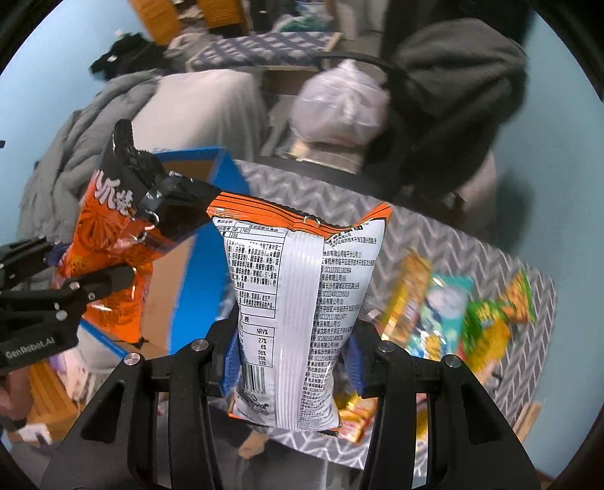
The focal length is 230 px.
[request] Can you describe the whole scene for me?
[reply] A robot's camera looks down on a cluttered room with pale blue walls, where a table is covered by a zigzag-patterned cloth. Several colourful packets lie on the right side of the table, and a blue-edged box sits on the left. Dark gripper parts are in the foreground, and fabric, bags and furniture fill the background.
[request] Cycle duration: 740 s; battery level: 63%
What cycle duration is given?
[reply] The cycle duration given is 740 s.
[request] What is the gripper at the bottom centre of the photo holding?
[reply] It is holding a snack bag with its printed white and silver back facing the camera and orange along the top.
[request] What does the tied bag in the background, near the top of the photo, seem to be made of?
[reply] It seems to be made of thin, whitish plastic.
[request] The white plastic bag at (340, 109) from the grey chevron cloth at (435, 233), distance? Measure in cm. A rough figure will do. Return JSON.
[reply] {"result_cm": 39}
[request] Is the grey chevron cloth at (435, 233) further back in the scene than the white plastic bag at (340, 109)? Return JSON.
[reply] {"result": false}
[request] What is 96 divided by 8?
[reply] 12
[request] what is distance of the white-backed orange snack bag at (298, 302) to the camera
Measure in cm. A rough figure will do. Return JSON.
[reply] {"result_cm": 8}
